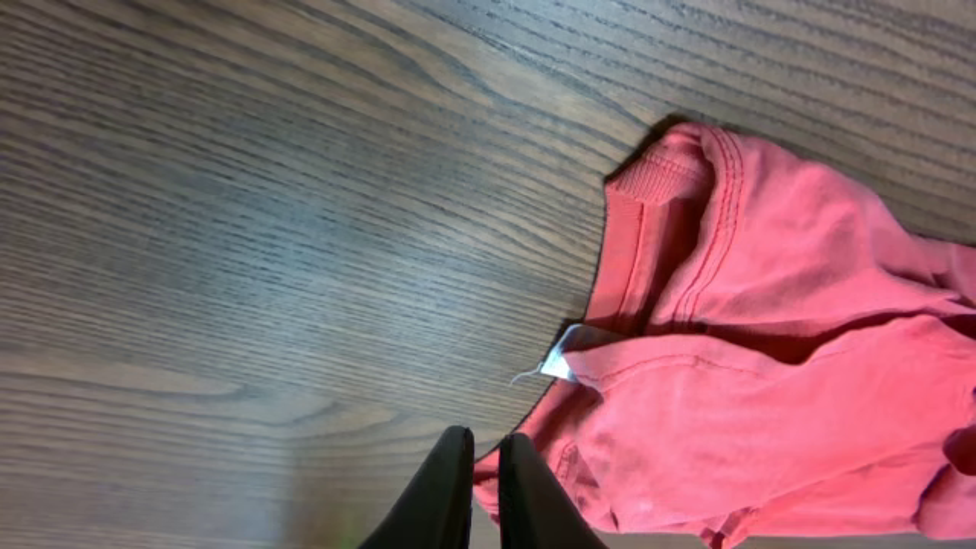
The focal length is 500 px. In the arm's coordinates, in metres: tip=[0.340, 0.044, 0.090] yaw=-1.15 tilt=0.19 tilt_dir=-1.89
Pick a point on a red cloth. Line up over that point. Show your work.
Red cloth: pixel (770, 420)
Where the gripper would land: (449, 218)
Error right in the image ~ 0.161 m
Error up in the image ~ -0.119 m
Image right, in the arm's axes = (cos(yaw), sin(yaw)) = (cos(-1.15), sin(-1.15)) = (0.408, -0.913)
Image up, in the arm's axes = (-sin(yaw), cos(yaw)) = (0.913, 0.408)
Move = error right * image right + error up * image up = 0.161 * (0.408, -0.913) + (-0.119) * (0.913, 0.408) = (-0.043, -0.196) m
New position = tip + move = (0.340, 0.044) + (-0.043, -0.196) = (0.297, -0.152) m
Distance to move = sqrt((-0.043)**2 + (-0.196)**2) = 0.201 m
Lined up already (within 0.02 m)? 0.201 >= 0.02, so no
